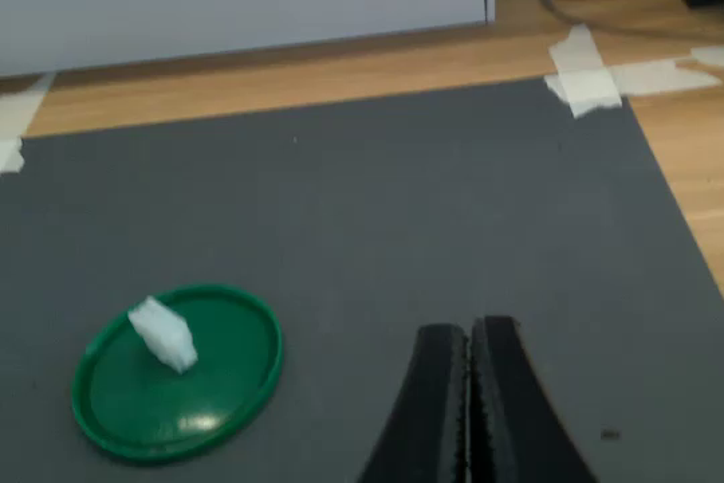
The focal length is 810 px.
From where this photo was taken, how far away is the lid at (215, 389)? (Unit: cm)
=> The depth of the lid at (215, 389) is 34.3cm.
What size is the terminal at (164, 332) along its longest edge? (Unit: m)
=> Lengthwise, the terminal at (164, 332) comes in at around 0.035m.
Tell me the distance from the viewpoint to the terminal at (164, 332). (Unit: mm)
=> The distance from the camera to the terminal at (164, 332) is 348mm.
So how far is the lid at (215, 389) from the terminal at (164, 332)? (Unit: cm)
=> In the real scene, the lid at (215, 389) and the terminal at (164, 332) are separated by 3.3cm, point to point.
